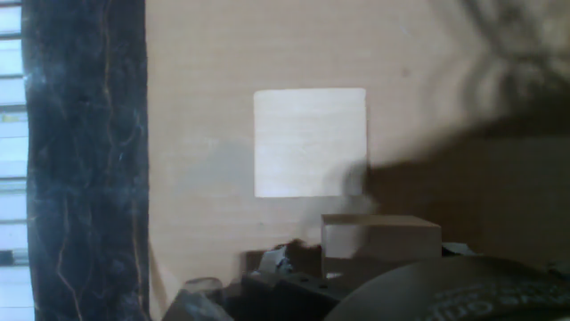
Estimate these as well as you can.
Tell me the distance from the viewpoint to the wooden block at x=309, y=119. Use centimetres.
~18.0 centimetres

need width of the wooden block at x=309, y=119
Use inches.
~2.0 inches

